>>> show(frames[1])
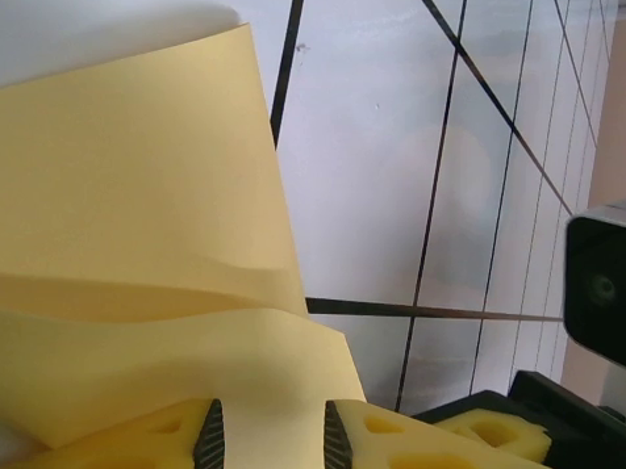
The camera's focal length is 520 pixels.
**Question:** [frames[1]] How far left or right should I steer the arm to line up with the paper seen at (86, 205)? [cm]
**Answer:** left: 2.8

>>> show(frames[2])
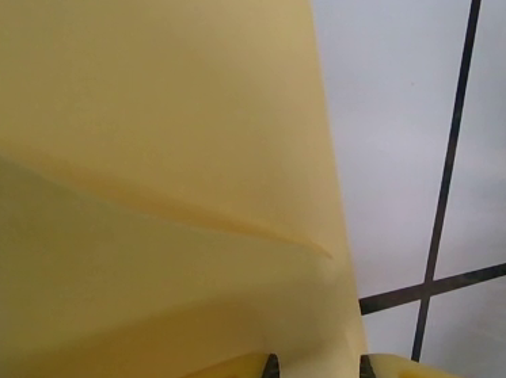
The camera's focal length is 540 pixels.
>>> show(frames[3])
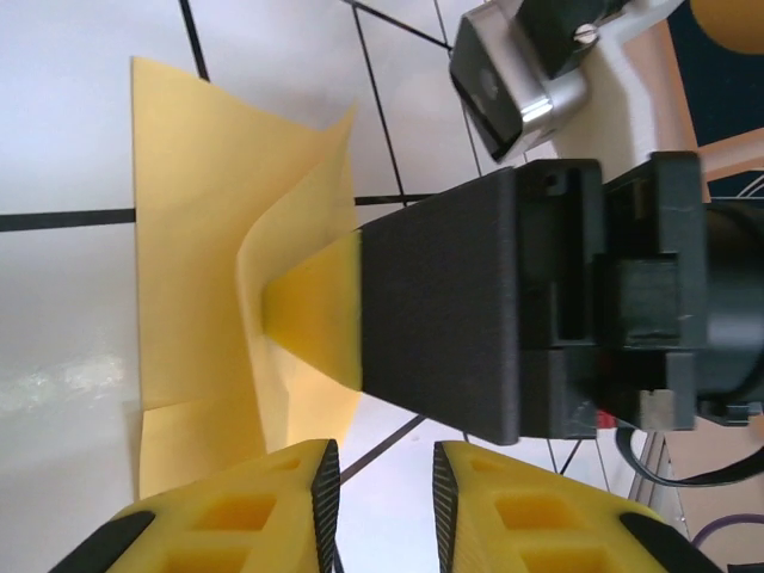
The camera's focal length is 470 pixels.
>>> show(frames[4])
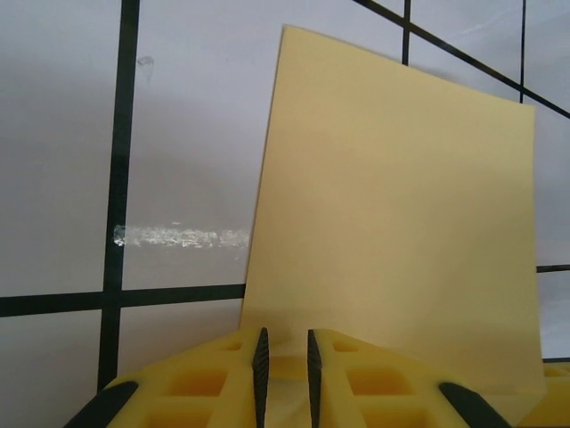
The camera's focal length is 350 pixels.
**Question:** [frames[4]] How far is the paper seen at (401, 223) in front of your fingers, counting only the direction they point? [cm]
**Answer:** 4.9

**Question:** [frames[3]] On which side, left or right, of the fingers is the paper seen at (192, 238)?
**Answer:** left

